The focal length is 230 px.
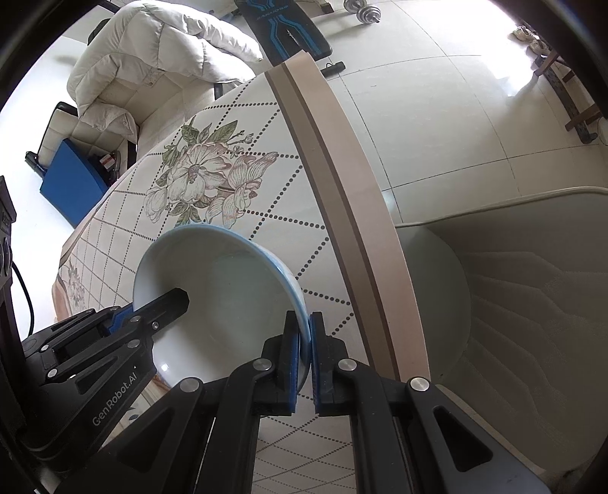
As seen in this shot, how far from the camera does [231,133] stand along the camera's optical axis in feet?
0.695

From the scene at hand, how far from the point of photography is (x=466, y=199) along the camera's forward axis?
73.9 centimetres

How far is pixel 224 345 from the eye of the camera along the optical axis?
16.0 centimetres

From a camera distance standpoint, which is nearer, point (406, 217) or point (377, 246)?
point (377, 246)

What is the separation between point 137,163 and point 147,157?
4.4 centimetres

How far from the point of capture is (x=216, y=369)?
0.147m

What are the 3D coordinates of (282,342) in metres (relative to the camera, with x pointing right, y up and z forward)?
(-0.008, -0.035, 0.093)

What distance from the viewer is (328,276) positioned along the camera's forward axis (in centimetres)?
19.6

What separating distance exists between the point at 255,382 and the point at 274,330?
8.6 centimetres

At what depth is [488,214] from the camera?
0.804 feet

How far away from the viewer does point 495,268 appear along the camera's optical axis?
0.275 meters

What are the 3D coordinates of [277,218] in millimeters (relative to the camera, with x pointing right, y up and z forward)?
(-21, 35, 205)

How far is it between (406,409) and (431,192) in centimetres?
91.6

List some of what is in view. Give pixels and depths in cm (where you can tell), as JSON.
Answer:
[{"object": "bowl", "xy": [227, 296], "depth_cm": 16.1}, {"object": "grey padded chair", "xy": [512, 304]}]

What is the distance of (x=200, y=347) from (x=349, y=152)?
19.4 centimetres

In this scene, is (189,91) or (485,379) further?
(189,91)

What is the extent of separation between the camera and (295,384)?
7.3cm

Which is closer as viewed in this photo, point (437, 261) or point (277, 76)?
point (277, 76)
